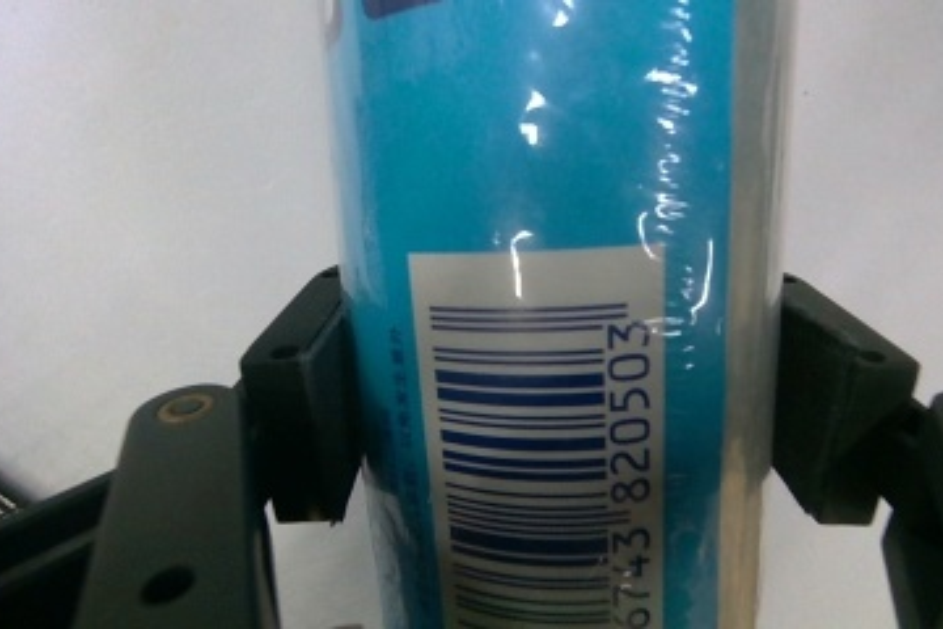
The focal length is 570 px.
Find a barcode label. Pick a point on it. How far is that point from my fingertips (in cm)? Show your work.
Where the fingertips would meet: at (567, 324), depth ≈ 11.2 cm
Barcode label: at (538, 321), depth ≈ 6.6 cm
Forward = object depth - fingertip depth = 6.6 - 11.2 = -4.6 cm
Right of the fingertips ≈ -0.7 cm
Down from the fingertips ≈ -0.1 cm
Straight-line distance = √(forward² + right² + down²) = √((-4.6)² + (-0.7)² + (-0.1)²) = 4.7 cm
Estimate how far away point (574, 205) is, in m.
0.063
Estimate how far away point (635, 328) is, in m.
0.066
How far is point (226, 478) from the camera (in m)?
0.061
